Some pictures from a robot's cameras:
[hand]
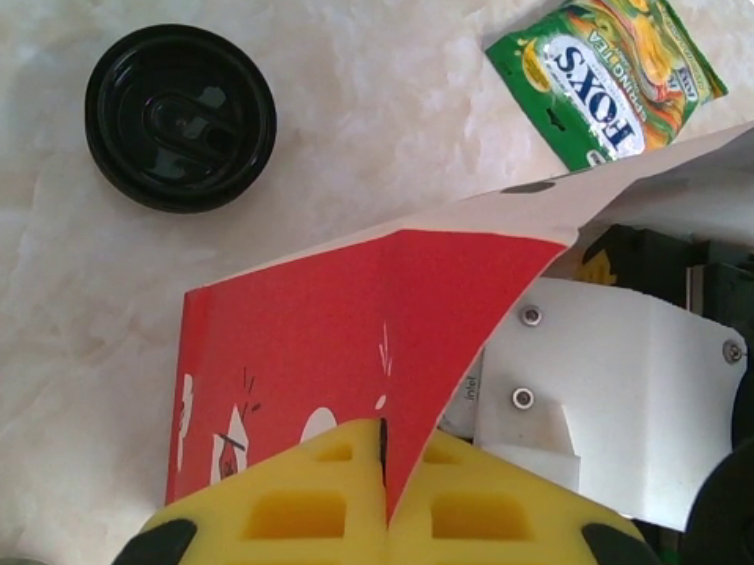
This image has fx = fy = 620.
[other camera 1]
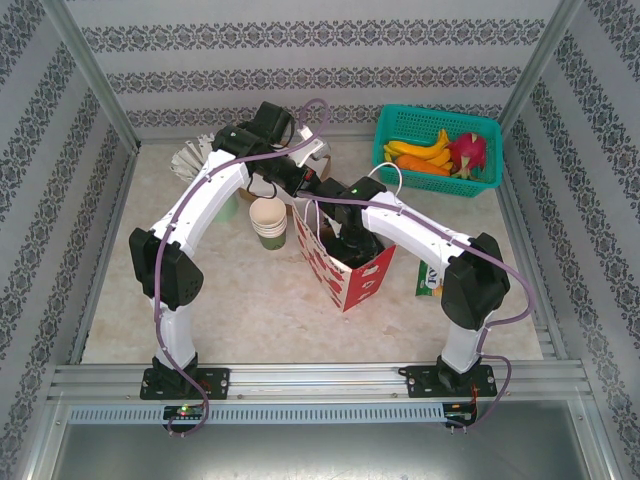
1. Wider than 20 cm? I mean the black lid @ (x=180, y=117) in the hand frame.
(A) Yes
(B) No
B
